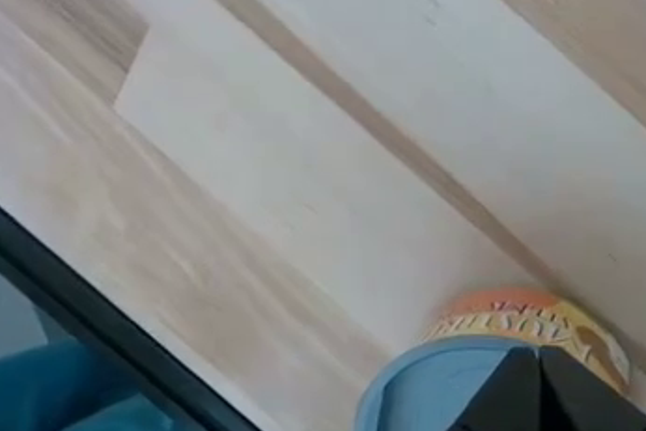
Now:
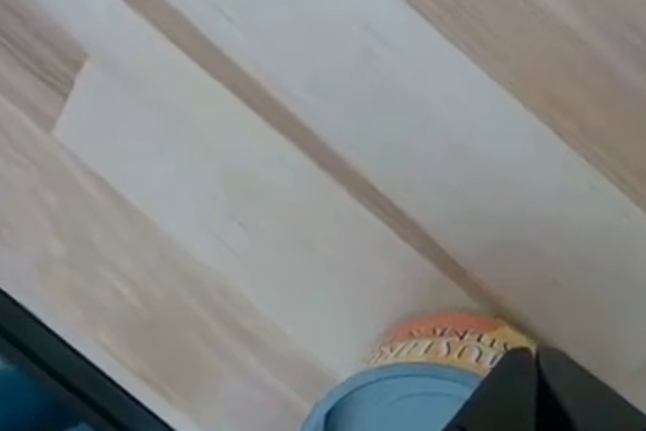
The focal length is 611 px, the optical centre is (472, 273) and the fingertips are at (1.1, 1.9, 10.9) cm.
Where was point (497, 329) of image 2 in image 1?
[556, 304]
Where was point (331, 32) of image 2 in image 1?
out of view
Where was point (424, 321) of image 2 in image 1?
[482, 295]
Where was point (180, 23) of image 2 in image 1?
out of view
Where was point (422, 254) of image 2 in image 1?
[481, 230]
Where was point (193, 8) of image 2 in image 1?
out of view
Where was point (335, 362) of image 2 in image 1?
[391, 336]
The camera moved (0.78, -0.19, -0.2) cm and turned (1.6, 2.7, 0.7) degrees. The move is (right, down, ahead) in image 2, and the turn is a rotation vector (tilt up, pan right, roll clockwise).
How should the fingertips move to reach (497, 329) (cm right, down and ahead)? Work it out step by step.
In image 1: (556, 304)
Lens distortion: small
Corrected for the turn = (556, 304) rotated by (-1.6, -2.7, -0.7) degrees = (527, 320)
Shift in x = 527 - 497 = 30 px
Pixels from centre = 527 - 472 = 55 px
Depth = (focal length * move right - pixels from centre * move ahead) / shift = (611 * 0.78 - 55 * (-0.2)) / 30 = (476.58 - (-11)) / 30 = 487.58 / 30 = 16.3 cm
Right of the camera = (x - centre x) * depth / focal length = (497 - 472) * 16.3 / 611 = 0.7 cm
Down from the camera = (y - centre y) * depth / focal length = (329 - 273) * 16.3 / 611 = 1.5 cm
From the fingertips = (right, down, depth) - fingertips = (0.7, 1.5, 16.3) - (1.1, 1.9, 10.9) = (-0.4, -0.4, 5.4) cm
Would the fingertips close on that exact spot? no
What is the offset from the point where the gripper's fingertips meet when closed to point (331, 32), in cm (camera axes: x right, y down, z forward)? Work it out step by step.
In image 1: out of view, so can't triangulate
Estimated depth: about 14.8 cm
Right of the camera = (x - centre x) * depth / focal length = (331 - 472) * 14.8 / 611 = -3.4 cm
Down from the camera = (y - centre y) * depth / focal length = (32 - 273) * 14.8 / 611 = -5.8 cm
From the fingertips = (right, down, depth) - fingertips = (-3.4, -5.8, 14.8) - (1.1, 1.9, 10.9) = (-4.5, -7.7, 3.9) cm
Would the fingertips close on that exact spot? no
